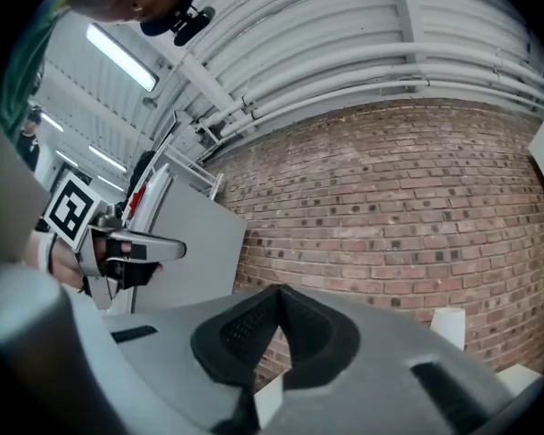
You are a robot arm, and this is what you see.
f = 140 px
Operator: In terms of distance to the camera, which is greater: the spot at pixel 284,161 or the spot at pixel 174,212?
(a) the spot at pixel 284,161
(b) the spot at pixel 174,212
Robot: a
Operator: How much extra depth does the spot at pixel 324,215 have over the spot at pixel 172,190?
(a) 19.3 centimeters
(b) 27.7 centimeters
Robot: a
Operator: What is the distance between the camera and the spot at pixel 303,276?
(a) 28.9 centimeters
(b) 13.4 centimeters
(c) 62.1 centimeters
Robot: c
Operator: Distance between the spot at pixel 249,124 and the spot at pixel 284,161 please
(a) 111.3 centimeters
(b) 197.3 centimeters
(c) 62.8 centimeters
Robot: c
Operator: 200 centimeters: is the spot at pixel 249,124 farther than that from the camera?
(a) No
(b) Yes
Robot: a
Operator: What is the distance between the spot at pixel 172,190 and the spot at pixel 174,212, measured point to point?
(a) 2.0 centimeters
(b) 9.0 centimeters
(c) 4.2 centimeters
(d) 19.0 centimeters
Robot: b
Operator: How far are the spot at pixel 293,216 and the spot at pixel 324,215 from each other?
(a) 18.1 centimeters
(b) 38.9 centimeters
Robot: a
